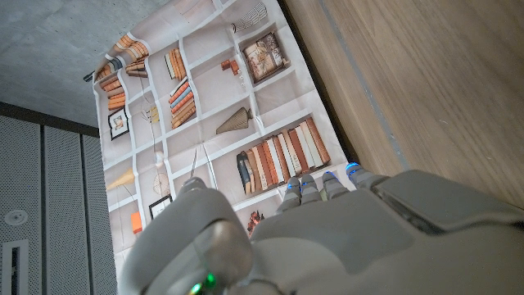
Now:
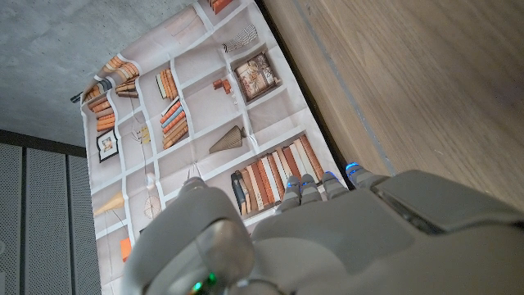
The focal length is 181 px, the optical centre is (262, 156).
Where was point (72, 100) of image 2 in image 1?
[85, 79]
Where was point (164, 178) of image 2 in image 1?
[173, 156]
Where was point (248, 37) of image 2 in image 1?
[258, 16]
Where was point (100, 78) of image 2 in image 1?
[111, 57]
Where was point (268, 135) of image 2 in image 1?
[274, 117]
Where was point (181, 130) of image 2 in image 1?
[189, 111]
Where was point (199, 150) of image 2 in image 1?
[206, 130]
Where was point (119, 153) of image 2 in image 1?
[130, 132]
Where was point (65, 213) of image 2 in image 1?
[81, 189]
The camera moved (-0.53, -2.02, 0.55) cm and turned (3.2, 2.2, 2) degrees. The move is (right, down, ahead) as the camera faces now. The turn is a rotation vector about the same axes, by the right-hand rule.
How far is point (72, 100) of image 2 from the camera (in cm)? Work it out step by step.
Match in image 1: (85, 79)
Lens distortion: small, but non-square pixels can throw off triangulation
Depth by eye: about 81.7 cm
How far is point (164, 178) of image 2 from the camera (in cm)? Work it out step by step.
Match in image 1: (173, 156)
Lens distortion: small
With the camera's turn undone = (173, 156) rotated by (-3.2, -2.2, -2) degrees = (164, 170)
Shift in y = 170 - 178 = -8 px, too small to triangulate
Depth by eye: about 61.3 cm
